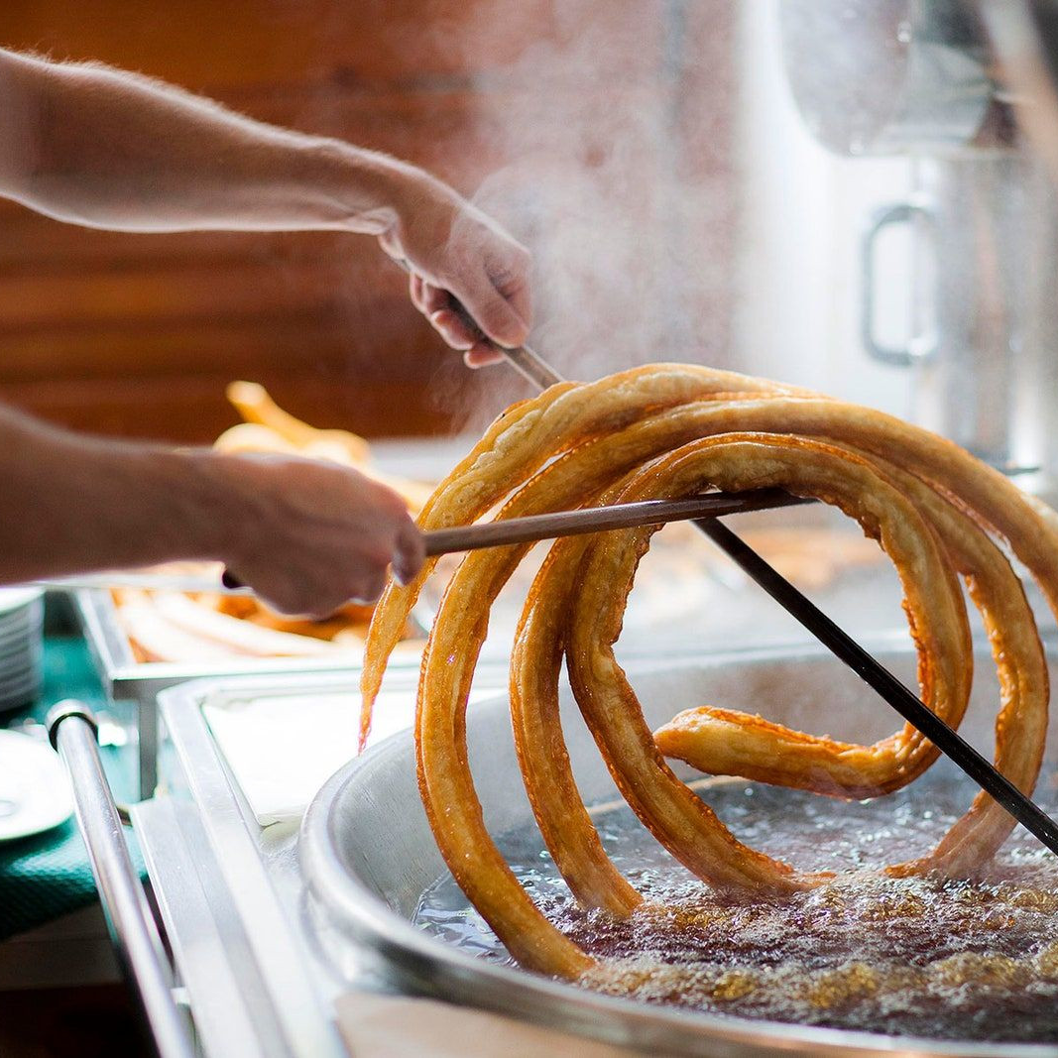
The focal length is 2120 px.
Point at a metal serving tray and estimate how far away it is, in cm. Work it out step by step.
Position in the image: (169, 674)
Opposite edges: (98, 671), (415, 668)
Size in the image = √((415 - 98)² + (671 - 668)²) = 317 px
Actual size ≈ 24.6 cm
Distance from the camera = focal length × actual size / size in the image = 2120 × 24.6 / 317 = 164.5 cm
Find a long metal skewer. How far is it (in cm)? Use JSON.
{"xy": [899, 697], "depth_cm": 125.3}
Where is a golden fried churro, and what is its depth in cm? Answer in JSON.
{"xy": [719, 740], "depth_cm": 129.2}
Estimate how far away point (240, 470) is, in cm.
104.0
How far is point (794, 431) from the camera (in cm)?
130.3
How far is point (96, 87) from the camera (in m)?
1.507
